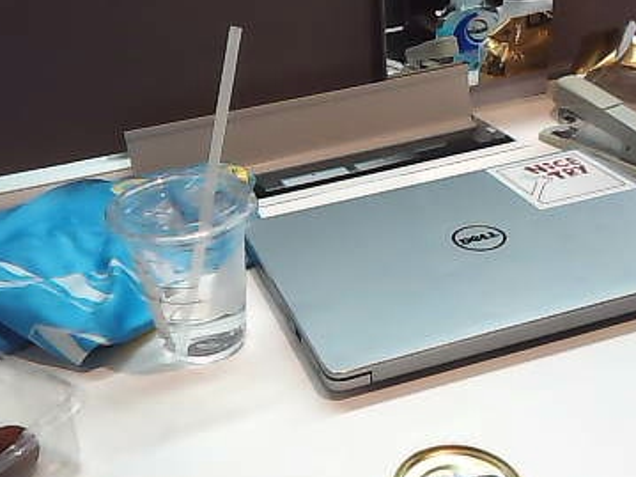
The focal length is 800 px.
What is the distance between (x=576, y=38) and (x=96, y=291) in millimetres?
634

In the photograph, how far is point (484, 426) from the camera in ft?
1.498

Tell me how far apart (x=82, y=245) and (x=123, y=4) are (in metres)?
0.254

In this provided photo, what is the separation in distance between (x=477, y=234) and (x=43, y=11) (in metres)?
0.435

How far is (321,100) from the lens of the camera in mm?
819

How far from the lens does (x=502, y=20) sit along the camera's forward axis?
35.09 inches

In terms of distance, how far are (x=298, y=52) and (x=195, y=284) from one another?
1.324ft

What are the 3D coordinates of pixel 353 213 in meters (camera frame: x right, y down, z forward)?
(0.029, -0.020, 0.658)

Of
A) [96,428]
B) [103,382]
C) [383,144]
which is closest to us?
[96,428]

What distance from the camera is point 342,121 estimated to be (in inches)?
32.91

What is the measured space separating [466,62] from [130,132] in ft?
1.225

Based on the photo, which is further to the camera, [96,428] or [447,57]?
[447,57]

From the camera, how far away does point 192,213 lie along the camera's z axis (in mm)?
490

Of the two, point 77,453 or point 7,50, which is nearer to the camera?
point 77,453

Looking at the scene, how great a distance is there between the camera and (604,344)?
516 millimetres

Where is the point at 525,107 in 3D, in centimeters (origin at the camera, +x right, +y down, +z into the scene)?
(22.5, -14.1, 89.7)

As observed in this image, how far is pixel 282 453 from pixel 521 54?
0.623 m

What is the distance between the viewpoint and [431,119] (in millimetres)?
869

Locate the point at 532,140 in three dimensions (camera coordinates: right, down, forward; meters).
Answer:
(0.212, -0.096, 0.815)

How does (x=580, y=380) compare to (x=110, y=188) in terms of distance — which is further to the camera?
(x=110, y=188)

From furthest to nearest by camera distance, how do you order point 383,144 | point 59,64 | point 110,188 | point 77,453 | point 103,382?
1. point 383,144
2. point 59,64
3. point 110,188
4. point 103,382
5. point 77,453

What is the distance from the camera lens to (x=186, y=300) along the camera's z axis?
1.638ft

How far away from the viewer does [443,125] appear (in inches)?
34.39
